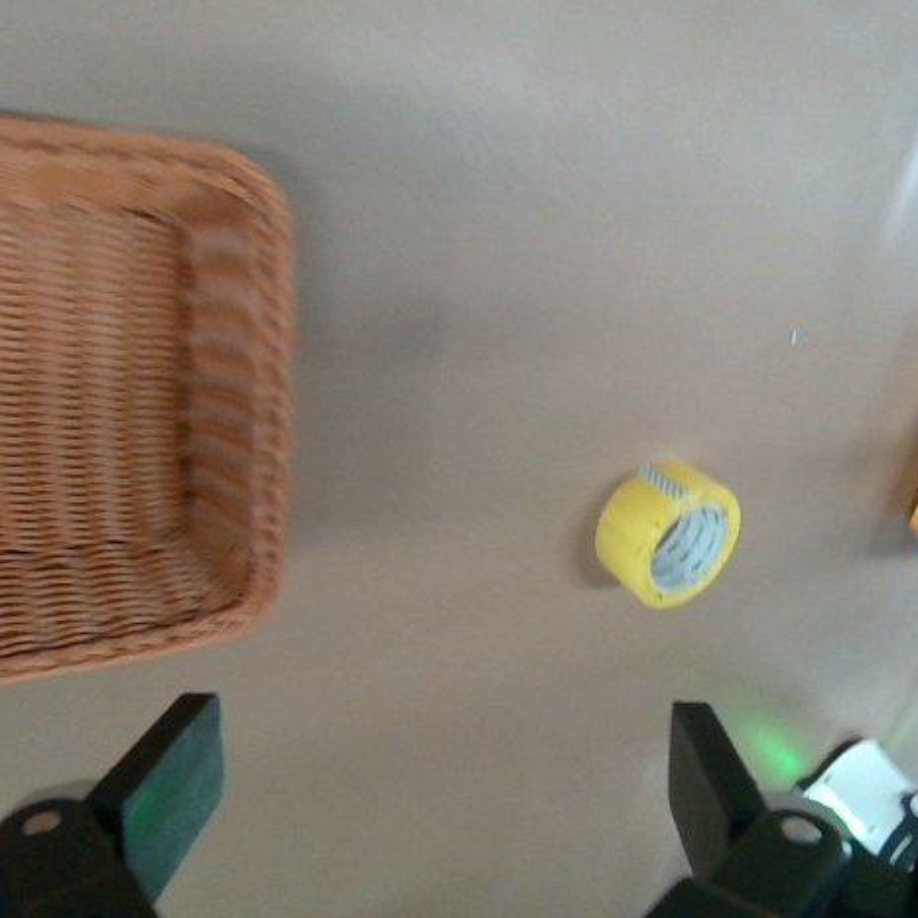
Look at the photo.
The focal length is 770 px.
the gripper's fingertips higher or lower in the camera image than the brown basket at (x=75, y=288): lower
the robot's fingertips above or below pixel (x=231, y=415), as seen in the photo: below
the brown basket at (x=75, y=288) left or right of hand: left
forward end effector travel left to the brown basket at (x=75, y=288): 0.195 m
